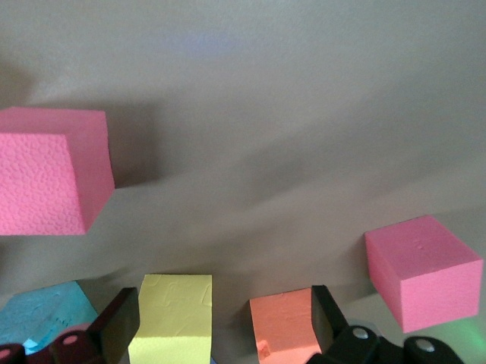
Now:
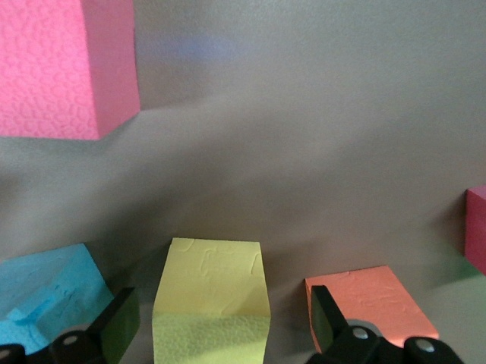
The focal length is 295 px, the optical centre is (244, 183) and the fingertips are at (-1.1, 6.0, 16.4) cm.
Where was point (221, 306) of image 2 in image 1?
[177, 330]
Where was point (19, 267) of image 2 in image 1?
[26, 302]
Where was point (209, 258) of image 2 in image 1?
[172, 291]
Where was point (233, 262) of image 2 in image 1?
[189, 294]
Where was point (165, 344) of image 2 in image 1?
[138, 359]
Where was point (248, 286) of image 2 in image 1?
[198, 313]
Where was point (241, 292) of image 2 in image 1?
[193, 318]
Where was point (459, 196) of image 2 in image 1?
[359, 237]
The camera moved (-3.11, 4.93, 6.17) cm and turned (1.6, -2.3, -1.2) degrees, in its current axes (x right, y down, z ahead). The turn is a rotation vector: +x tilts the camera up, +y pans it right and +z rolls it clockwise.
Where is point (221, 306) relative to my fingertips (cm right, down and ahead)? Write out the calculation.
In image 1: (177, 330)
Lens distortion: small
Corrected for the turn = (177, 330) rotated by (-1.6, 2.3, 1.2) degrees = (185, 338)
Shift in x = 185 - 221 = -36 px
Pixels from centre = 185 - 244 = -59 px
Depth = (focal length * move right - pixels from centre * move ahead) / shift = (295 * (-3.11) - (-59) * 6.17) / (-36) = (-917.45 - (-364.03)) / (-36) = -553.42 / (-36) = 15.4 cm
Right of the camera = (x - centre x) * depth / focal length = (221 - 244) * 15.4 / 295 = -1.2 cm
Down from the camera = (y - centre y) * depth / focal length = (306 - 183) * 15.4 / 295 = 6.4 cm
From the fingertips = (right, down, depth) - fingertips = (-1.2, 6.4, 15.4) - (-1.1, 6.0, 16.4) = (-0.1, 0.4, -1.0) cm
Would the fingertips close on that exact spot? yes
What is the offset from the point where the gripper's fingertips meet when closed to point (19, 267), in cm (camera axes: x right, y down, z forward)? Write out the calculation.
In image 1: (26, 302)
Lens distortion: small
Corrected for the turn = (26, 302) rotated by (-1.6, 2.3, 1.2) degrees = (39, 304)
Shift in y = 304 - 267 = 37 px
Pixels from centre = 304 - 183 = 121 px
Depth = (focal length * move down - pixels from centre * move ahead) / shift = (295 * 4.93 - 121 * 6.17) / 37 = (1454.35 - 746.57) / 37 = 707.78 / 37 = 19.1 cm
Right of the camera ~ -14.8 cm
Down from the camera ~ 5.5 cm
From the fingertips = (right, down, depth) - fingertips = (-14.8, 5.5, 19.1) - (-1.1, 6.0, 16.4) = (-13.7, -0.5, 2.7) cm
Would the fingertips close on that exact spot? no
